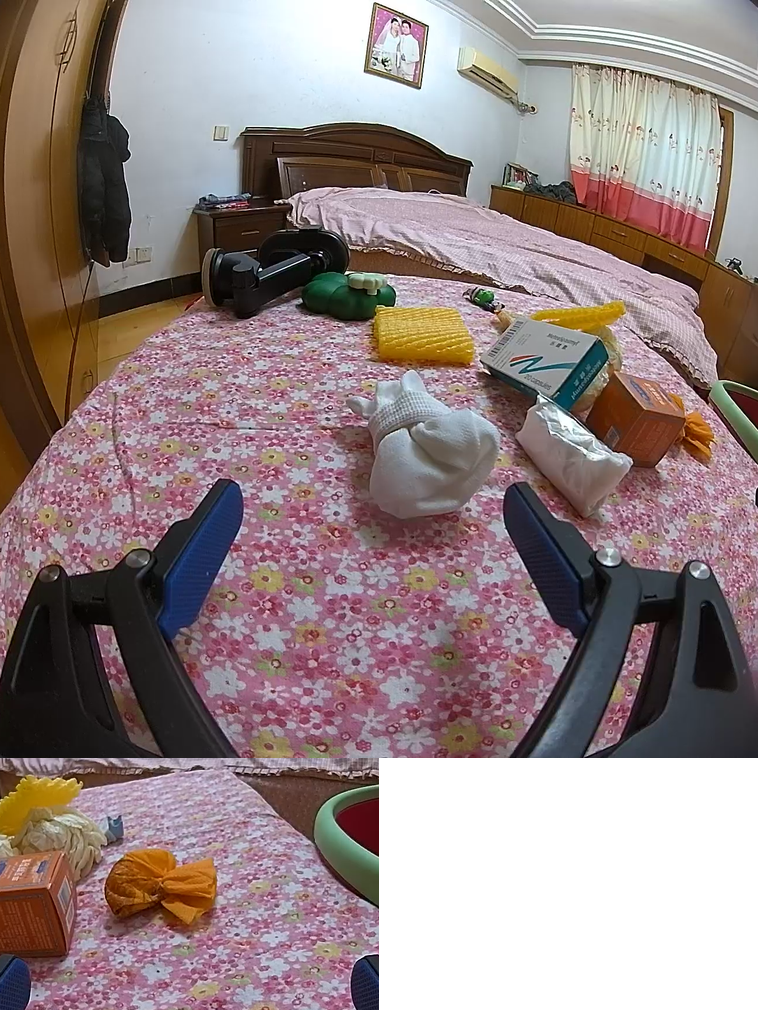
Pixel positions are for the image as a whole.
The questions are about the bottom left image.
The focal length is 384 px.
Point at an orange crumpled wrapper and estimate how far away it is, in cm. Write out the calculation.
Position in the image: (159, 884)
Edges: (105, 879), (216, 892)
Apparent span = √((216 - 105)² + (892 - 879)²) = 112 px
Physical span ≈ 6.5 cm
Depth = focal length · physical span / apparent span = 384 · 6.5 / 112 = 22.3 cm
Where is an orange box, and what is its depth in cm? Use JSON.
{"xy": [26, 903], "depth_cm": 18.0}
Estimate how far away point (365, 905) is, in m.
0.20
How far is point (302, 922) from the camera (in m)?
0.19
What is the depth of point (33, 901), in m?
0.18
